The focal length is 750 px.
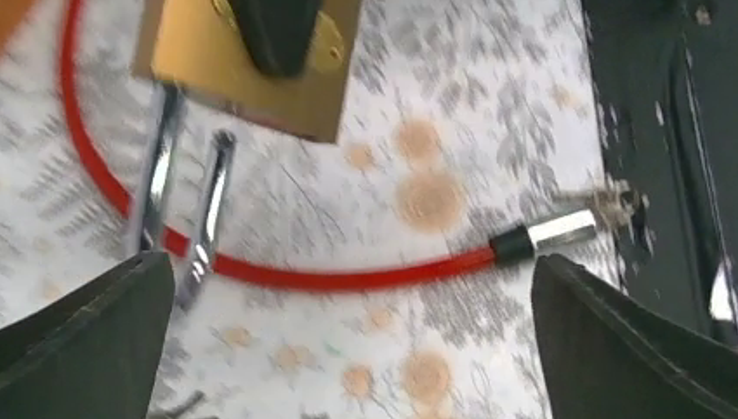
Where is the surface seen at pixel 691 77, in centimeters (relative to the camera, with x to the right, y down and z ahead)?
(20.6, -8.5, 47.4)

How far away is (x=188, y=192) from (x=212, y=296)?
0.232ft

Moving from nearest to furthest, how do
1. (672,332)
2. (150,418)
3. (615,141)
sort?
(672,332) → (150,418) → (615,141)

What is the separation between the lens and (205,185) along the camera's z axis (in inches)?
18.56

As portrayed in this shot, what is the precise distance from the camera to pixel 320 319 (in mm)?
448

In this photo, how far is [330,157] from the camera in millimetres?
480

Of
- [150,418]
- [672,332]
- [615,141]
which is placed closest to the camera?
[672,332]

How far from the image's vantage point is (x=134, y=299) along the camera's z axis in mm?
127

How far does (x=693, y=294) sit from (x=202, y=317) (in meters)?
0.289

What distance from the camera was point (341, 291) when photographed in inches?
17.60

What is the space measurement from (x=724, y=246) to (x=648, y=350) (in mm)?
385

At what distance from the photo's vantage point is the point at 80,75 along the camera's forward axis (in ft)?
1.681

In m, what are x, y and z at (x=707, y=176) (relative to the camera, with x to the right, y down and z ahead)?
(0.206, -0.020, 0.454)

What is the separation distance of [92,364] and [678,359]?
79mm

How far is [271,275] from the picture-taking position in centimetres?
45.1

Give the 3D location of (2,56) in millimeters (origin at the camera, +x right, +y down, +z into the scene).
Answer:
(-261, -109, 522)

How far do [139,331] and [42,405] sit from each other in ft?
0.129

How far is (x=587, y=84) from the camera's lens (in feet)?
1.579

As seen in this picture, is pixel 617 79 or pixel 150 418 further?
pixel 617 79

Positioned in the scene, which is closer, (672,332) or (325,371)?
(672,332)

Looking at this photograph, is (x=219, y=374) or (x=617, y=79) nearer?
(x=219, y=374)

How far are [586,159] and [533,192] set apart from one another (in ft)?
0.130

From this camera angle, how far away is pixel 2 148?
1.639 ft
